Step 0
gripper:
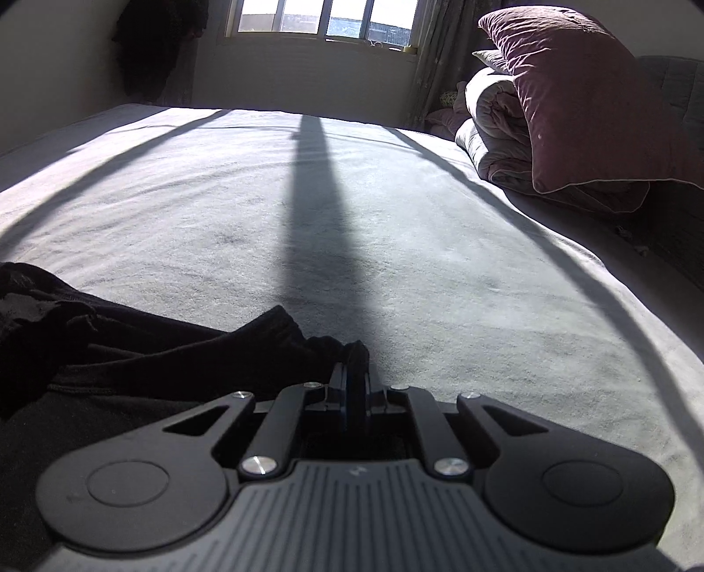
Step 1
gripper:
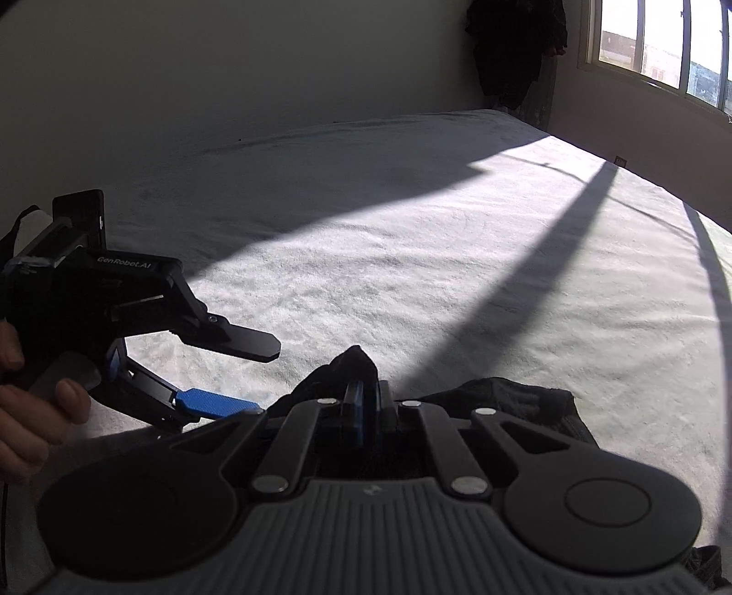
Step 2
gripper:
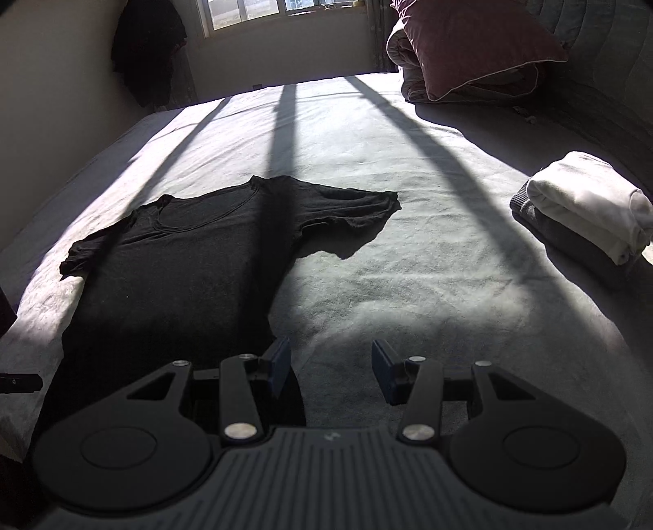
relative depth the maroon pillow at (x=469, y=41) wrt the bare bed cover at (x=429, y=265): 20.9 cm
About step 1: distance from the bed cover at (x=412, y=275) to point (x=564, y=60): 240.6 cm
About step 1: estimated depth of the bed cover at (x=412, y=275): 37.4 cm
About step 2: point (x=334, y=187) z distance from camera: 47.8 cm
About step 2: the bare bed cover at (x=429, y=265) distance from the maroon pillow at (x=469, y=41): 64.9 cm
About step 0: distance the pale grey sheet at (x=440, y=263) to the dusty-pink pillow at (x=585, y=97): 50.5 cm
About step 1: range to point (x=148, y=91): 86.8 cm
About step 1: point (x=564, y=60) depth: 159.4 cm
